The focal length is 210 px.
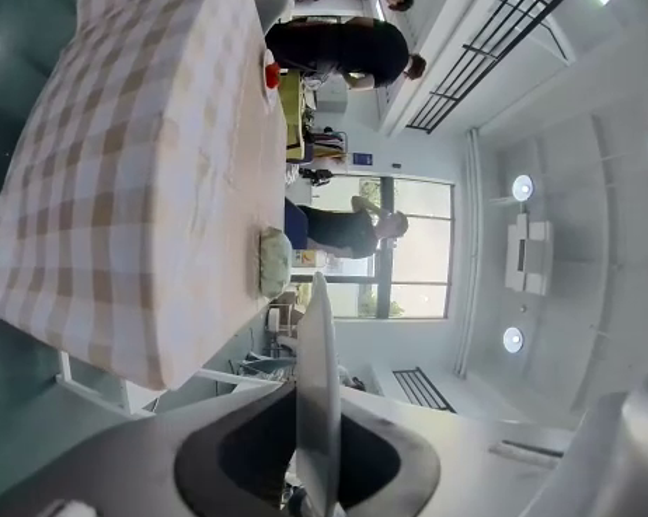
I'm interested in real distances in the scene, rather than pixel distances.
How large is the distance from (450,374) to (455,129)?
6035 mm

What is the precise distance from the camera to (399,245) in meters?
5.03

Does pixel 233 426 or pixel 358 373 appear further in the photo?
pixel 358 373

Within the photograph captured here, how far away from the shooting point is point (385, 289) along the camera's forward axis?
5048 millimetres

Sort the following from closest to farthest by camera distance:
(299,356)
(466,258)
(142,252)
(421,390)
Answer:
(299,356)
(142,252)
(421,390)
(466,258)

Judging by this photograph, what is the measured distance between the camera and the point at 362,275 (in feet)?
16.78

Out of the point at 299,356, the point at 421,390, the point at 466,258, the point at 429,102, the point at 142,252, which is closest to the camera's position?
the point at 299,356

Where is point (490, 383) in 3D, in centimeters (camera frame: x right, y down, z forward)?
(413.2, 289.9, 395.7)

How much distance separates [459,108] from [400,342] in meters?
5.40

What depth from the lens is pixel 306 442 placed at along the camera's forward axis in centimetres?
7.6

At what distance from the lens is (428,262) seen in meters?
5.04

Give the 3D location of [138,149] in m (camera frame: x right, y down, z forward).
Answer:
(-0.160, -0.102, 0.139)

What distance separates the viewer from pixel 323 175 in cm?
439.6

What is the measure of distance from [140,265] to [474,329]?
20.101 feet

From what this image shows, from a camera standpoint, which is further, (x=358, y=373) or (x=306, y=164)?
(x=358, y=373)

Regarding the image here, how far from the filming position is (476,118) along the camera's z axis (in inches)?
148.11

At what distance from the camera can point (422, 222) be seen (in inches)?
196.67

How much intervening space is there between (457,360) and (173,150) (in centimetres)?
646.8

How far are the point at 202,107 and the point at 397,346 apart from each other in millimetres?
5618

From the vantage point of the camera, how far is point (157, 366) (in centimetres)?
13.6

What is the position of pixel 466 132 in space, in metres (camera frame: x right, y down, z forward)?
(3.470, -3.126, 4.378)

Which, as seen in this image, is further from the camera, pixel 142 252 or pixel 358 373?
pixel 358 373

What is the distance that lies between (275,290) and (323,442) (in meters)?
0.42
